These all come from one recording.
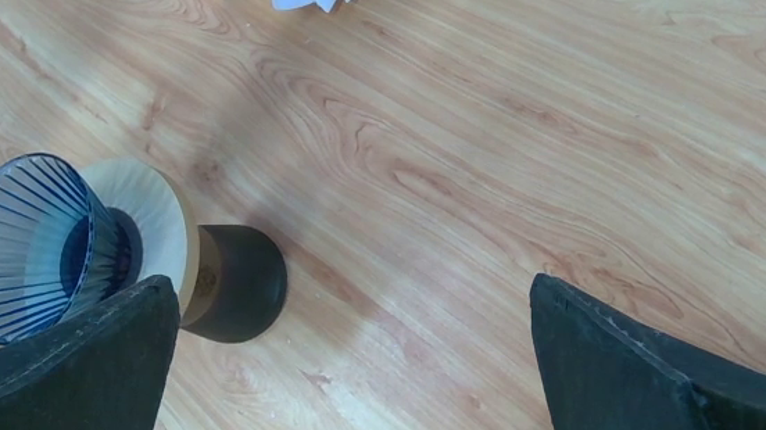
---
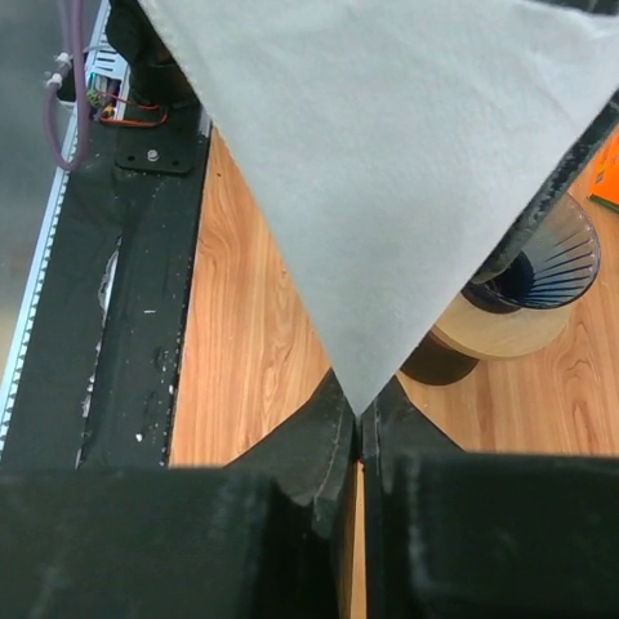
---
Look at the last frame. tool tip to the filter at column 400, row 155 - 0.077 m
